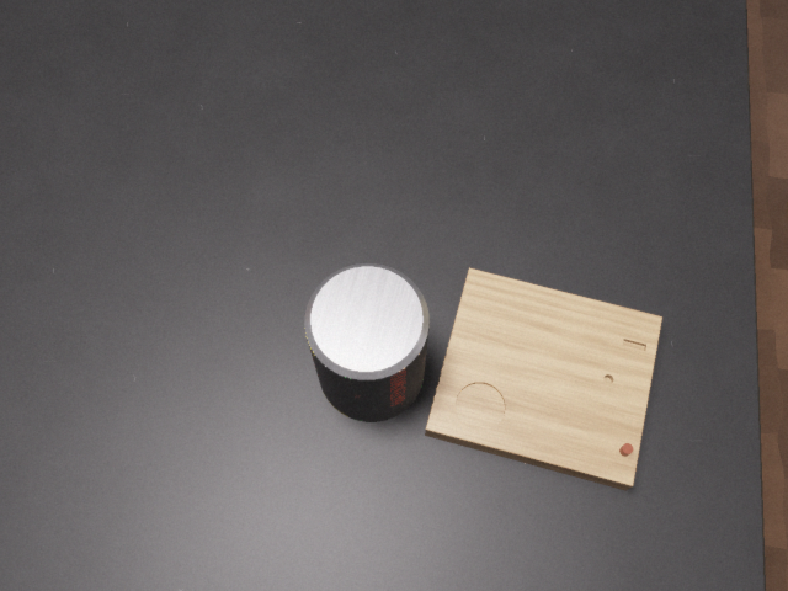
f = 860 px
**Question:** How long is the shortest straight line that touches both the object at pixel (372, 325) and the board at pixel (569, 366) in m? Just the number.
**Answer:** 0.011

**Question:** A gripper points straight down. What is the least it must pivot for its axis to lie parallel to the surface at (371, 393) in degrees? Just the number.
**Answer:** 0

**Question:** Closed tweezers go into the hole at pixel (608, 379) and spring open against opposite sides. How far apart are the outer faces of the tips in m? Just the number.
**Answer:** 0.007

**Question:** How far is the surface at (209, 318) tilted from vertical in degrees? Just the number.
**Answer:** 90

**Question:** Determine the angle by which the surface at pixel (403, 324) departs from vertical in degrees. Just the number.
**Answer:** 90

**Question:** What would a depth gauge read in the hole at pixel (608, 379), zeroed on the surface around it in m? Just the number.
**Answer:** 0.006

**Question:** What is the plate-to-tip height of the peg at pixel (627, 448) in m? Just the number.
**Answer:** 0.008

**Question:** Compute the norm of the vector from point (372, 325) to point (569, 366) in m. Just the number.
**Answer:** 0.161

